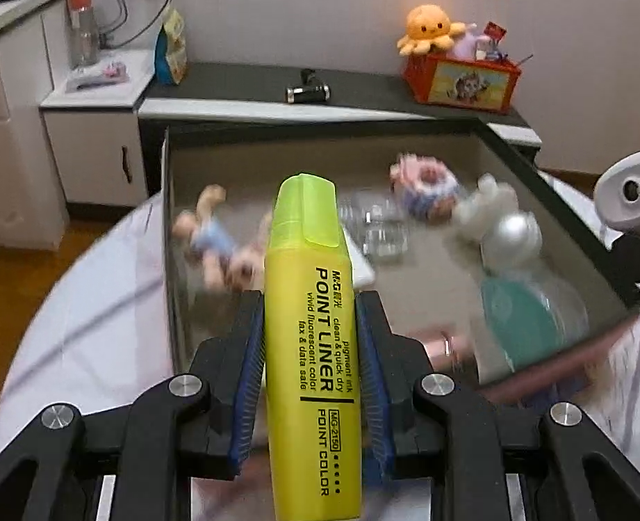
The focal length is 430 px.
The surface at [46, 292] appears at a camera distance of 104.7cm.
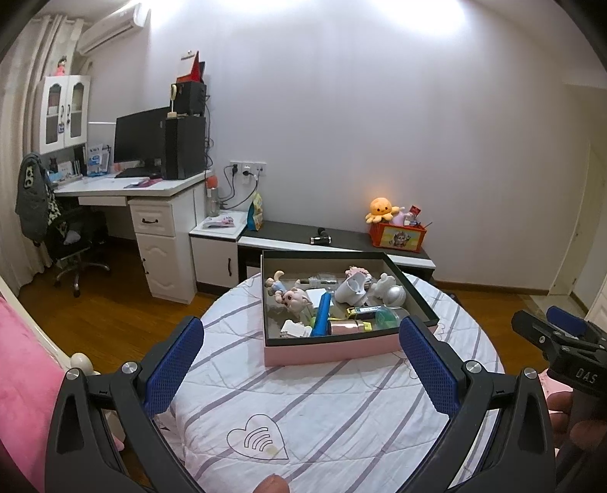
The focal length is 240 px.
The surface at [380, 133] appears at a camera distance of 130.7cm.
